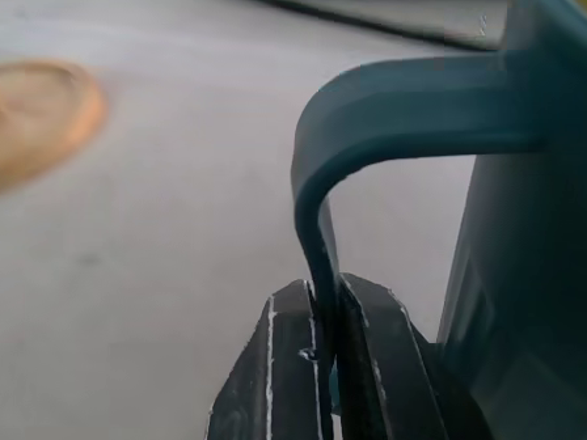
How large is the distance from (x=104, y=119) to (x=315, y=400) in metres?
0.227

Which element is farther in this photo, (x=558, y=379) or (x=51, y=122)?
(x=51, y=122)

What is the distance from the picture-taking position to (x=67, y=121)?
0.239m

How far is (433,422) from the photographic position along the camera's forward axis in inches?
2.40

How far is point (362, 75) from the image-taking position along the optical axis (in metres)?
0.072

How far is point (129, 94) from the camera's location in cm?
27.0

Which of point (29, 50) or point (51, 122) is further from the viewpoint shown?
point (29, 50)

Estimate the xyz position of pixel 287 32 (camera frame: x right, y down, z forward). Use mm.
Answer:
(-4, -109, 304)

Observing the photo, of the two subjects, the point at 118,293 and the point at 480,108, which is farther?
the point at 118,293

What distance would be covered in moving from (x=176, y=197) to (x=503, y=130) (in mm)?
164

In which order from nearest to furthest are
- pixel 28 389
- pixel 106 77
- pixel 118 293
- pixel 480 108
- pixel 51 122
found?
pixel 480 108
pixel 28 389
pixel 118 293
pixel 51 122
pixel 106 77

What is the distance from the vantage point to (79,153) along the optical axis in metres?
0.237

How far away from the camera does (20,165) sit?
0.220 m

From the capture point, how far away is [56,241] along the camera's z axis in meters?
0.195

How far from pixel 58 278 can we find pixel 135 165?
0.066 meters

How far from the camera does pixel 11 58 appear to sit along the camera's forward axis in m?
0.294

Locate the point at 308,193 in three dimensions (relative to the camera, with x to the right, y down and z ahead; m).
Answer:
(0.002, -0.003, 0.068)

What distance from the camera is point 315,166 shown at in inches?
2.61

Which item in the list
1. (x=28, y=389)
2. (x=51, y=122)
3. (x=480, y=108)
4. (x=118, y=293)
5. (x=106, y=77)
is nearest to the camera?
(x=480, y=108)

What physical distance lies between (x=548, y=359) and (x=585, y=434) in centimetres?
1.2

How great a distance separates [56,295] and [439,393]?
0.149 meters

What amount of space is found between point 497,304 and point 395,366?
21 millimetres

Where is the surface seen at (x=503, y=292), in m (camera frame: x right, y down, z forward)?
(0.030, 0.011, 0.076)
